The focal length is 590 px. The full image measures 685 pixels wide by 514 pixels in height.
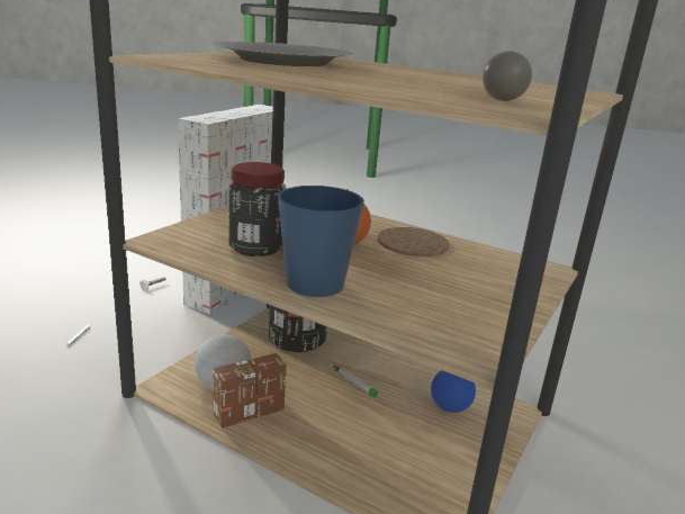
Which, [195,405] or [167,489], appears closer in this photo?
[167,489]

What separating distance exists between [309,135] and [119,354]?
1.692m

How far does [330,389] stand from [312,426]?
0.260 feet

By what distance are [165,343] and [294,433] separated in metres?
0.274

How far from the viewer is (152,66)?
21.99 inches

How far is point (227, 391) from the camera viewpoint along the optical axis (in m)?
0.679

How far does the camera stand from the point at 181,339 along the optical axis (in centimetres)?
87.8

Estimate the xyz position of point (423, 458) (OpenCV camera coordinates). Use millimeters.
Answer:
(93, 230, 677)

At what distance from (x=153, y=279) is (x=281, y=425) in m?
0.462

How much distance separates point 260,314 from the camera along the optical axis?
954mm

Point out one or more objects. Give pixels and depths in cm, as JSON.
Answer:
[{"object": "jar", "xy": [255, 208], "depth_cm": 63.4}, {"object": "plate", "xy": [284, 48], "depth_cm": 72.3}, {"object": "box", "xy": [249, 389], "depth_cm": 69.4}, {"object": "ball", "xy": [218, 355], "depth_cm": 72.4}]

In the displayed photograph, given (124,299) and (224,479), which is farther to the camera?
(124,299)

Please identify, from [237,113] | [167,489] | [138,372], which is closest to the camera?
[167,489]

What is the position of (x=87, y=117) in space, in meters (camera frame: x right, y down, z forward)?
(-0.997, -0.544, 2.291)

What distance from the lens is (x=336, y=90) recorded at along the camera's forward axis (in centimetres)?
48.0

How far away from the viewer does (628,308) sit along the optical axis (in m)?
1.092

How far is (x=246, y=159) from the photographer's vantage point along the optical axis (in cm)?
93.6

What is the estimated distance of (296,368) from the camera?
2.697 ft
